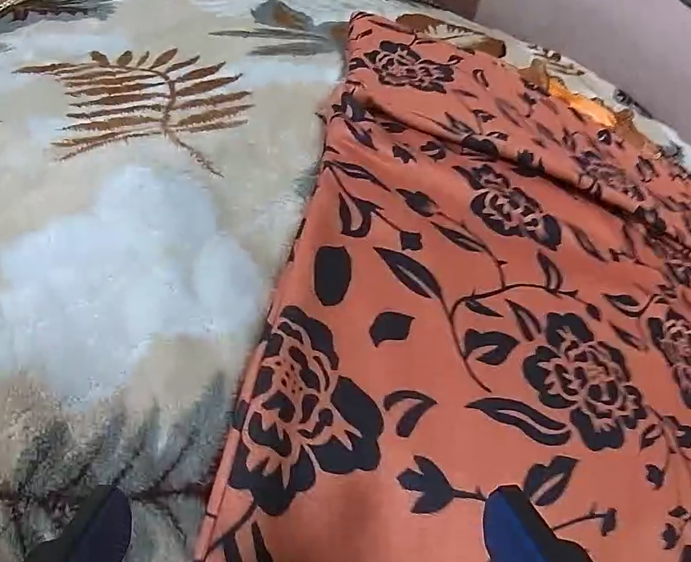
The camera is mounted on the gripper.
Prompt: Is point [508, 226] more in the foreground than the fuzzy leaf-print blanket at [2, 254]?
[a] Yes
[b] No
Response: [b]

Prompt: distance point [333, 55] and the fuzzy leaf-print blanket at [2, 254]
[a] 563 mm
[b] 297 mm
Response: [b]

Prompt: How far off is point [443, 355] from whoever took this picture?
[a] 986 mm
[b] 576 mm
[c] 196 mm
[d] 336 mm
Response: [c]

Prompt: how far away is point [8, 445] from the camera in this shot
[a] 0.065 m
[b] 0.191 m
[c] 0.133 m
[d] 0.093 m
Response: [c]

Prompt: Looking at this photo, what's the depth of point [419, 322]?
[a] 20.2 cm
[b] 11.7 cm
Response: [a]

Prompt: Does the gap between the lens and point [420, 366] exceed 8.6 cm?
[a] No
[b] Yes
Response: [b]

